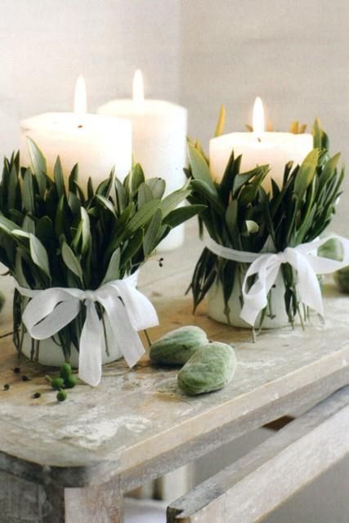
Let me check the distance from the tied white ribbon at pixel <92, 333> to the bundle of leaves at pixel <261, 213>. 16.7 cm
how big is the white pillar candle at pixel <156, 140> lengthwise 15.4 cm
Not the length, the width: how wide is the bundle of leaves at pixel <261, 213>? 14.9 cm
